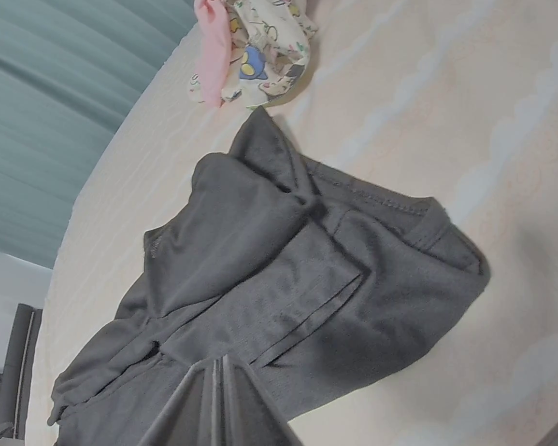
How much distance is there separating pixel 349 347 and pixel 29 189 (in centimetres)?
226.5

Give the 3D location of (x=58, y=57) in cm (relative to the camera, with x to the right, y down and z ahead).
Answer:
(-118.6, -99.8, 90.9)

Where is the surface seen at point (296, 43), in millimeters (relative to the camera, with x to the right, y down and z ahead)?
(23, -155, 196)

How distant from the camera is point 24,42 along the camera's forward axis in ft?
2.425

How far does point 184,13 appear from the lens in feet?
3.623

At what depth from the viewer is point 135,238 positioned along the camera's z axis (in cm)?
33.9

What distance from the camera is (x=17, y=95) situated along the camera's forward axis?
0.892m

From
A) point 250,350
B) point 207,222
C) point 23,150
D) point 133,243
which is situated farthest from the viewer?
point 23,150

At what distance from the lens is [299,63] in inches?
8.02

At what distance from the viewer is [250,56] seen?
223mm

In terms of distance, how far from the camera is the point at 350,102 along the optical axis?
182 mm

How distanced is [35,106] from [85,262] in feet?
4.605

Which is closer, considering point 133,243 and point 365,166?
point 365,166

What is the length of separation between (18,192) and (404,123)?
7.647ft

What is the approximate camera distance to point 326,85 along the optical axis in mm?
205

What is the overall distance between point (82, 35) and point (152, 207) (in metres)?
1.466

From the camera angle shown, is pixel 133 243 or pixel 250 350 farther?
pixel 133 243

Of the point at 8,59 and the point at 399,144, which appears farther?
the point at 8,59

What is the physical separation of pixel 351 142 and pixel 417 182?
0.055 meters

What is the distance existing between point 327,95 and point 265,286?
0.159m

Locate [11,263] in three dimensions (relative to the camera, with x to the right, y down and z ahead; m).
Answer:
(-2.500, 0.378, 1.488)

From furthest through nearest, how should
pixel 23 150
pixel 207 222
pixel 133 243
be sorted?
pixel 23 150
pixel 133 243
pixel 207 222

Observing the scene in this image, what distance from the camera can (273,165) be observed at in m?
0.192
